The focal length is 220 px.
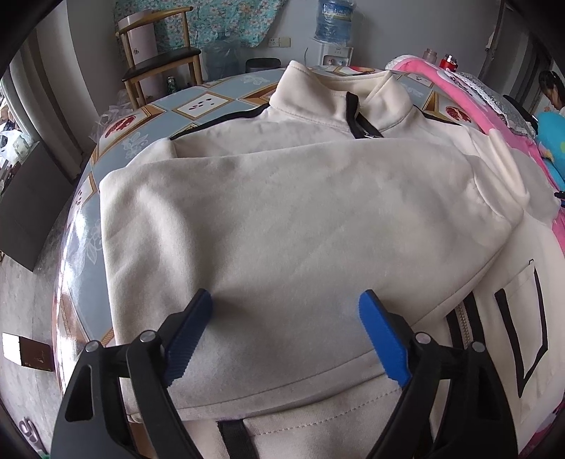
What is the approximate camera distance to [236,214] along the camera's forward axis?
13.5cm

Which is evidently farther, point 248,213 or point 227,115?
point 227,115

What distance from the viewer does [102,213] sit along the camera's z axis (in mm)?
133

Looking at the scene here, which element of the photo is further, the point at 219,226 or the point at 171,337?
the point at 219,226

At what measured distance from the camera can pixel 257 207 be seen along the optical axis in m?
0.14

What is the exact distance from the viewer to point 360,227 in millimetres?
136

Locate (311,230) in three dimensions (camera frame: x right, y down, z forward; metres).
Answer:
(0.018, -0.004, 0.130)

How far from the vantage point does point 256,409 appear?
82 mm

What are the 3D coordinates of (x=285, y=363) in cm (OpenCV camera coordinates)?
(0.2, 6.0, 9.2)

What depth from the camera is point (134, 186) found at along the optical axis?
0.447 feet

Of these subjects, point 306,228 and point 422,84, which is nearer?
point 306,228

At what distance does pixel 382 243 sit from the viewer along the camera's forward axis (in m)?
0.13

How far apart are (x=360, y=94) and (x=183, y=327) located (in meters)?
0.31

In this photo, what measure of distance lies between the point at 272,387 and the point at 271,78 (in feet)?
1.27

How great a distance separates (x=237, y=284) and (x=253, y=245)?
0.02m

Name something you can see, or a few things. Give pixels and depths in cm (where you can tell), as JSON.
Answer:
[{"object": "wooden chair", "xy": [158, 60]}, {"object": "pink blanket", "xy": [469, 95]}, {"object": "water dispenser", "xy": [333, 32]}, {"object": "cream jacket", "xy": [282, 218], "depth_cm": 13.3}, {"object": "patterned tablecloth", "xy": [148, 116], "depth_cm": 23.7}]

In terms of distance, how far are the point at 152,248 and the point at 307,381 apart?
11.4cm

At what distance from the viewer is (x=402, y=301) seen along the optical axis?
109 millimetres
